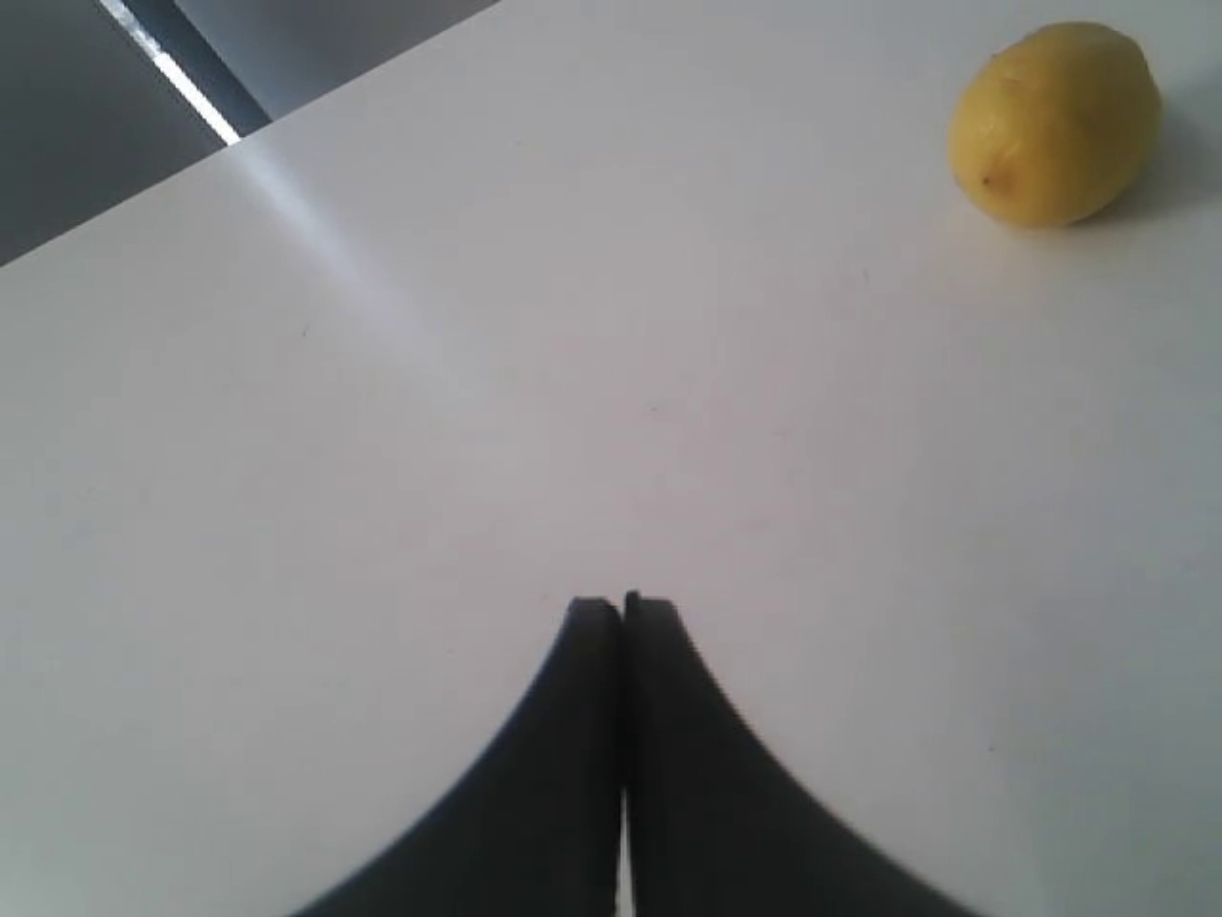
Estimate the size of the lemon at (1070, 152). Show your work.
Real size ≈ 5.6 cm
Opposite edges: (1008, 49), (1105, 209)
Apparent size = √((1105 - 1008)² + (209 - 49)²) = 187 px
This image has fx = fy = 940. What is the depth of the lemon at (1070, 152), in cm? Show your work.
Distance from the camera = focal length × real size / apparent size = 940 × 5.6 / 187 = 28.1 cm
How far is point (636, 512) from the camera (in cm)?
30.2
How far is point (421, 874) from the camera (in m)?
0.06
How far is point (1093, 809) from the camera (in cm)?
19.3
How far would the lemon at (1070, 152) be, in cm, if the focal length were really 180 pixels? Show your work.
Distance from the camera = focal length × real size / apparent size = 180 × 5.6 / 187 = 5.4 cm
